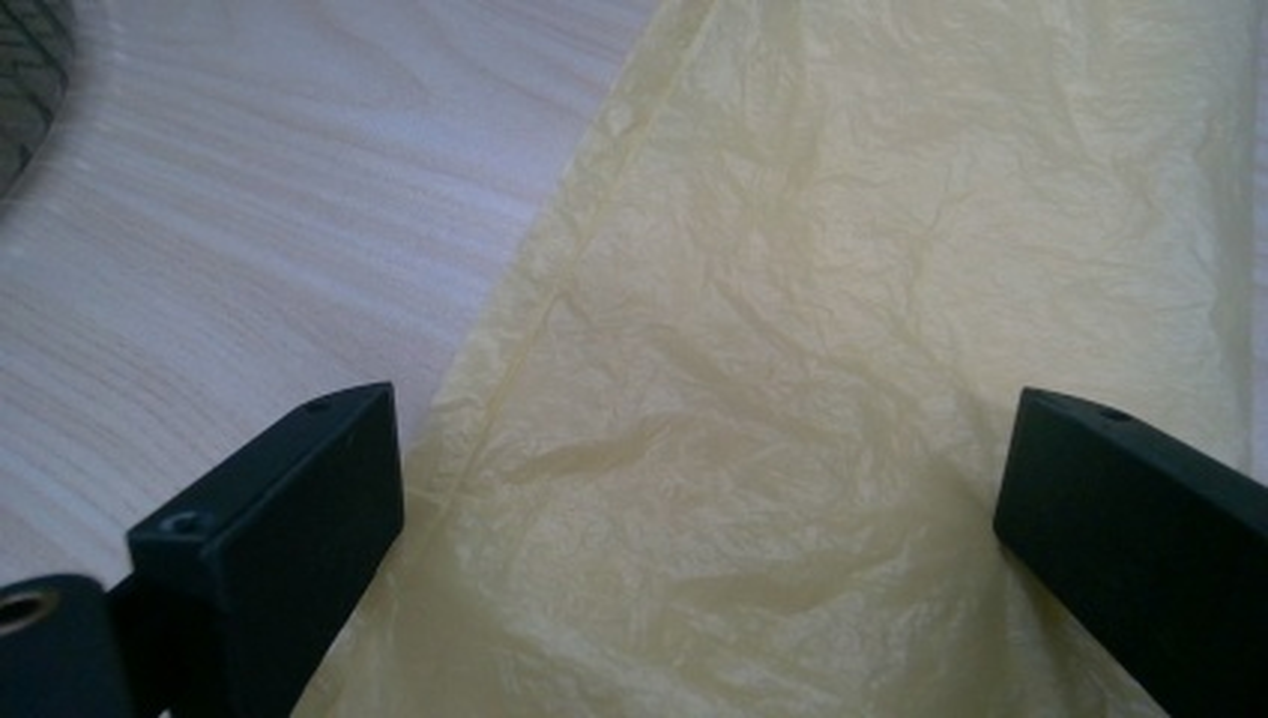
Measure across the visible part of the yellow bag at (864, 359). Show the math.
Actual span ~ 13.4 cm
Edges: (462, 359), (1248, 359)
Apparent span = 1248 - 462 = 786 px
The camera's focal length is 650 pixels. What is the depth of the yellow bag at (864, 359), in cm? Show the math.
Distance from the camera = focal length * actual span / apparent span = 650 * 13.4 / 786 = 11.1 cm
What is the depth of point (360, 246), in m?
0.124
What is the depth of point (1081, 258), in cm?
11.9
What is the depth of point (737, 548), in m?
0.100
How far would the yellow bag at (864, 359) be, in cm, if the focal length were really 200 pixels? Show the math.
Distance from the camera = focal length * actual span / apparent span = 200 * 13.4 / 786 = 3.4 cm
